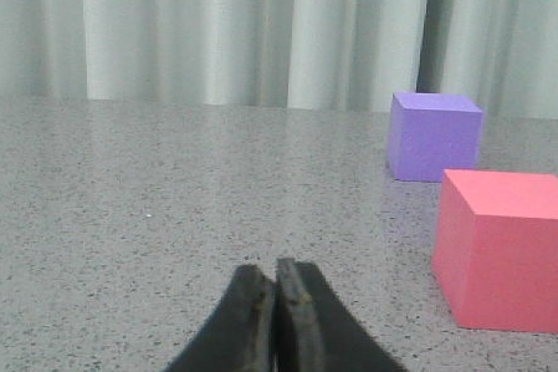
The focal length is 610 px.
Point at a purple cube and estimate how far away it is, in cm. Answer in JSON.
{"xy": [435, 137], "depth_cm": 47.7}
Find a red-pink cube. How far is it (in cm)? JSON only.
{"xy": [518, 251], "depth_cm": 28.3}
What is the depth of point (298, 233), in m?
0.388
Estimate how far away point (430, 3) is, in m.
0.695
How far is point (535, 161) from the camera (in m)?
0.551
